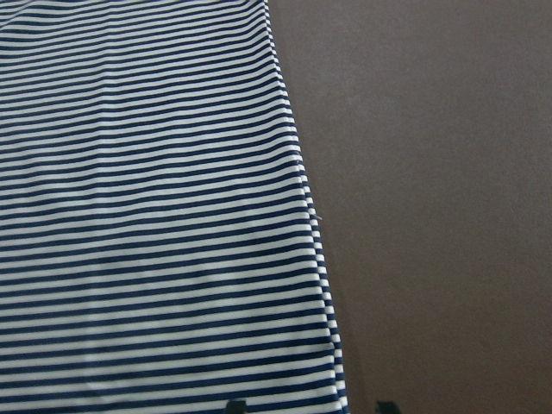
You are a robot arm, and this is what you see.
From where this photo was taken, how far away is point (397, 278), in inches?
7.6 inches
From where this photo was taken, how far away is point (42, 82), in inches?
10.2 inches
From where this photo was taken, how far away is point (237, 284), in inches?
7.7 inches
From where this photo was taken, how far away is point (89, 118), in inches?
9.6 inches
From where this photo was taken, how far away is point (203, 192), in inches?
8.6 inches
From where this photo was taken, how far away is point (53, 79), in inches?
10.2 inches
